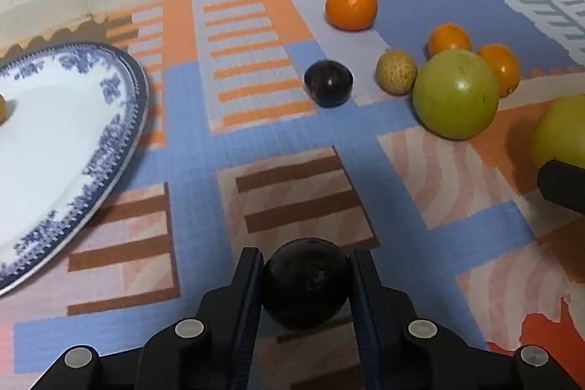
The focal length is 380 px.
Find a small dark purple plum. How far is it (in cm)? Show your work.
Location: (327, 80)
Endpoints: (305, 83), (352, 83)
Size in the image = 352 - 305 = 47 px
Real size ≈ 2.6 cm
Distance from the camera = focal length · real size / size in the image = 380 · 2.6 / 47 = 21.0 cm
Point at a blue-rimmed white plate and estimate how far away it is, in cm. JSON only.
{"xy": [26, 182], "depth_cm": 17.1}
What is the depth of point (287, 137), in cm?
19.8
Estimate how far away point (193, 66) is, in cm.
24.3
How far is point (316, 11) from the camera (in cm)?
29.5
